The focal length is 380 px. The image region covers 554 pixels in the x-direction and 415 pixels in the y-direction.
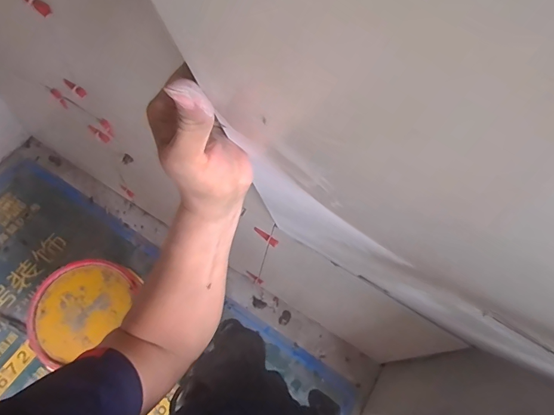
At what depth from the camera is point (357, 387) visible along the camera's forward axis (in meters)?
1.38

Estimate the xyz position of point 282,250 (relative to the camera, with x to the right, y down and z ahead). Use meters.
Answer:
(0.015, 0.153, 1.382)

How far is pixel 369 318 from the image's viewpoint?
4.622 feet

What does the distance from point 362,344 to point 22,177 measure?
5.053 feet

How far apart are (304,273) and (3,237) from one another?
1193 millimetres

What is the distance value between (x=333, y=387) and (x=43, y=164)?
5.072 ft

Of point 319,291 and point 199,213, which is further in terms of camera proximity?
point 319,291

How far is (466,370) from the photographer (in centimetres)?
93.2

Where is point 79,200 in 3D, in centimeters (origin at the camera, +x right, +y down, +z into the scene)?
(-82.7, -3.1, 153.7)

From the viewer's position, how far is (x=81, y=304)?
1.06 meters

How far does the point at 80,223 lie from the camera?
1519mm

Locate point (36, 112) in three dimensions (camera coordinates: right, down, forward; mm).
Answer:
(-1056, -418, 1599)

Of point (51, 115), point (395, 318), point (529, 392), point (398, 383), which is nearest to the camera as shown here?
point (529, 392)

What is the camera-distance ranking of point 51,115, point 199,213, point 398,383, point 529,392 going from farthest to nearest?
point 51,115
point 398,383
point 529,392
point 199,213

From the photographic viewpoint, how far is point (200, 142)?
0.791ft

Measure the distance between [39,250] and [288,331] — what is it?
1009 millimetres

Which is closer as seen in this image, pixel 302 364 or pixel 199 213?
pixel 199 213

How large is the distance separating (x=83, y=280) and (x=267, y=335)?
0.70 meters

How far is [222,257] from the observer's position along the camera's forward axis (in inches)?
14.14

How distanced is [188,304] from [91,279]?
2.837ft

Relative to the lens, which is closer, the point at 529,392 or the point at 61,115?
the point at 529,392

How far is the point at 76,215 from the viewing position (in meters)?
1.52

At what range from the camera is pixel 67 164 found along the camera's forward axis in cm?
166.6
